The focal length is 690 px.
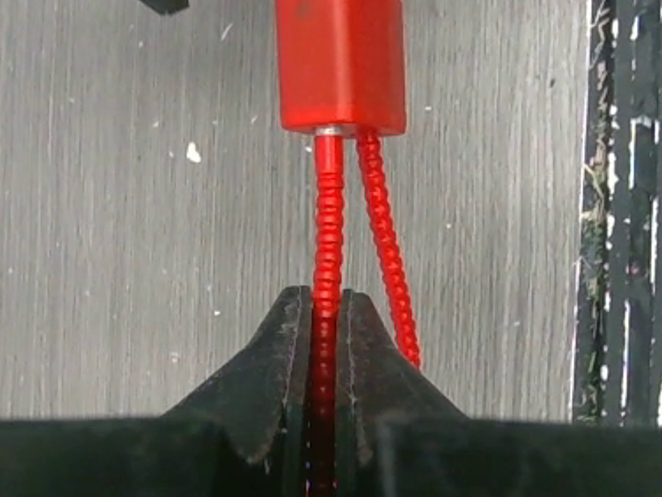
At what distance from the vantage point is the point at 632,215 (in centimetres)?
29.5

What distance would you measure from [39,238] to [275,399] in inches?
13.28

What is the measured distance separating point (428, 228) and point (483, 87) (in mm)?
69

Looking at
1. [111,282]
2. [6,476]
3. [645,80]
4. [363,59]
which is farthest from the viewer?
[111,282]

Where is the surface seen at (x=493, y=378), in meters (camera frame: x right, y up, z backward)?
(0.073, -0.058, -0.312)

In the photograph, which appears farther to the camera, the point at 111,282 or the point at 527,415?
the point at 111,282

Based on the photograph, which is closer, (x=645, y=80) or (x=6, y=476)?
(x=6, y=476)

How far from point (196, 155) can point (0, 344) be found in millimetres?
161

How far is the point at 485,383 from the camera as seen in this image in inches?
12.33

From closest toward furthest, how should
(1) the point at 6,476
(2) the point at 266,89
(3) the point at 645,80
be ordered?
(1) the point at 6,476, (3) the point at 645,80, (2) the point at 266,89

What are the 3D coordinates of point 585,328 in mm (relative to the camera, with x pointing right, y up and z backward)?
(111, -35, -301)

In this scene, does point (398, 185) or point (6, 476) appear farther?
point (398, 185)

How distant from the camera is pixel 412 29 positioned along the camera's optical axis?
1.055 feet

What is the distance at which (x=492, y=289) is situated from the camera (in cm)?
31.2

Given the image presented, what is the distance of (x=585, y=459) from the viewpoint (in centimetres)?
3.4

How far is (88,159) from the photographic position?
0.37 meters

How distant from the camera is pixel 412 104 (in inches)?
12.68

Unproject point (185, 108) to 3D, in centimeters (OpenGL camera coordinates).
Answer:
(-7.6, 7.3, -35.7)

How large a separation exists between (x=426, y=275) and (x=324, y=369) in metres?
0.20

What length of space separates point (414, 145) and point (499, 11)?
71 millimetres

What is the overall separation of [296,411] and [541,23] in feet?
0.88

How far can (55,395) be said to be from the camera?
381 millimetres

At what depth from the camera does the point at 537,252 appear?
306mm
